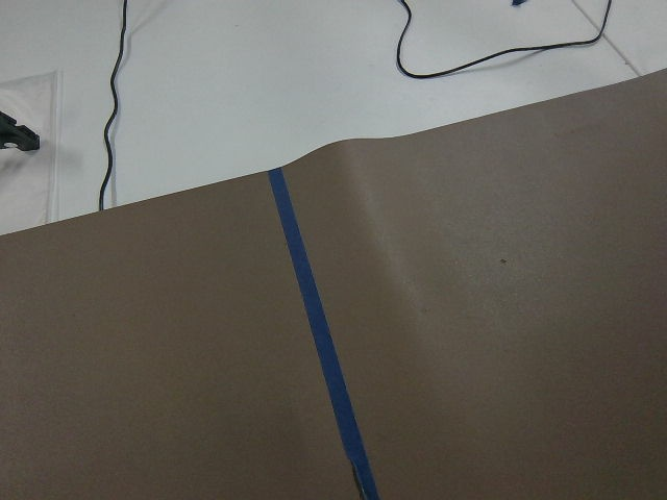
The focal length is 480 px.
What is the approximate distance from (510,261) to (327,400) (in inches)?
5.54

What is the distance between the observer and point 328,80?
1.786 ft

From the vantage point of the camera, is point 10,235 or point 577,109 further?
point 577,109

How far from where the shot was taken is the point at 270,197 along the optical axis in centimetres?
33.6

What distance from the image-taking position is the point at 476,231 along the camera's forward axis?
0.314m

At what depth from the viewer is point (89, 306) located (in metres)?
0.303

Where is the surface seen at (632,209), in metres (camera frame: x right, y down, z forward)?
(0.195, -0.028, 0.317)

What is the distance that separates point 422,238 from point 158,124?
0.347 metres

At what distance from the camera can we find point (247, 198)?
13.26 inches

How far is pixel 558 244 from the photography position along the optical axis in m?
0.307

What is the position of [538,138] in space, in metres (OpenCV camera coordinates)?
(0.148, -0.083, 0.351)

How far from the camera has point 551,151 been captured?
34.4 cm

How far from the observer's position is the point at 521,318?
284 mm

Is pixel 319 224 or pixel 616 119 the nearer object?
pixel 319 224

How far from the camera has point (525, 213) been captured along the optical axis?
1.049 feet

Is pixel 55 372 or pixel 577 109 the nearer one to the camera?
pixel 55 372

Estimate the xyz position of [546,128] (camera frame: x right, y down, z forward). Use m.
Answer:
(0.155, -0.091, 0.355)

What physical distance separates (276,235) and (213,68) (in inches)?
13.05

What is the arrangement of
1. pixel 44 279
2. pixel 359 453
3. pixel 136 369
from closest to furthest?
1. pixel 359 453
2. pixel 136 369
3. pixel 44 279

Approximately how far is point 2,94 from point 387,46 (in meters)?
0.447

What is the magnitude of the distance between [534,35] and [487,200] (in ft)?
1.157

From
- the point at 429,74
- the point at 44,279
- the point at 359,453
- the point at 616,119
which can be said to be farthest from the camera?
the point at 429,74

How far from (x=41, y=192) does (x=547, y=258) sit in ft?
1.528
